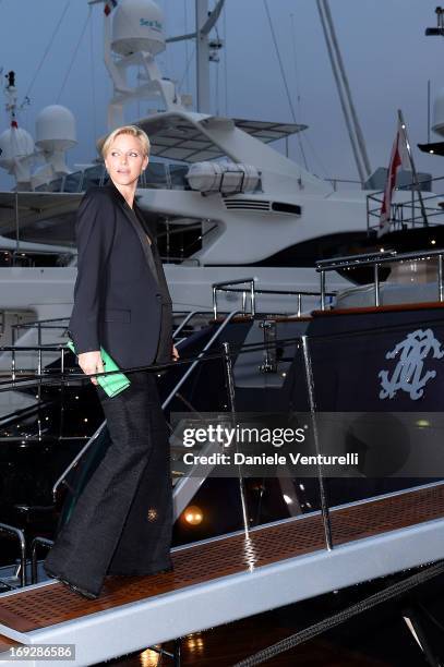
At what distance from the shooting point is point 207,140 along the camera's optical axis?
18391 mm

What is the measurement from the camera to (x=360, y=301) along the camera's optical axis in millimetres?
7438

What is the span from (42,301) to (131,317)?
11921mm

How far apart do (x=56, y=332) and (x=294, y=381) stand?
7.97m

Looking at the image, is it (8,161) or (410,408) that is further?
(8,161)

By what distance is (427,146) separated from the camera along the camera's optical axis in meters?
11.1

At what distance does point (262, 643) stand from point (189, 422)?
2847mm

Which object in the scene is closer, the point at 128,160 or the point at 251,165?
the point at 128,160

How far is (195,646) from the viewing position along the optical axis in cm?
478

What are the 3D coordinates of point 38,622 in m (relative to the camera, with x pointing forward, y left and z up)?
(2.76, 0.57, -0.89)

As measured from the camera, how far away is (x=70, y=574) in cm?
294

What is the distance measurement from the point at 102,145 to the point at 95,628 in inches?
63.6

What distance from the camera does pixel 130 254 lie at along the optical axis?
3027 mm

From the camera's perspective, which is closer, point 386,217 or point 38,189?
point 386,217

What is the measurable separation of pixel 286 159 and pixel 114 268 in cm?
1564

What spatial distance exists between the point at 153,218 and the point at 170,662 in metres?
13.6

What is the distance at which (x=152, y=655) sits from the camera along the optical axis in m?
4.58

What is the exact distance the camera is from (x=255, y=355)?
731cm

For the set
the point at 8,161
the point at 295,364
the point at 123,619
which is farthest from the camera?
the point at 8,161

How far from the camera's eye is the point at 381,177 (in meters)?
18.6

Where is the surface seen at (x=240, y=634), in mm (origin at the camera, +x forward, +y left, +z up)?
(4945, -103, -1670)

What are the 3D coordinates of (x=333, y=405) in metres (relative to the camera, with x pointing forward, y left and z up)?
(6.04, -0.75, -0.49)

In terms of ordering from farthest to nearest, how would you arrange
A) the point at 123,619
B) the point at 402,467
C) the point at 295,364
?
the point at 295,364
the point at 402,467
the point at 123,619
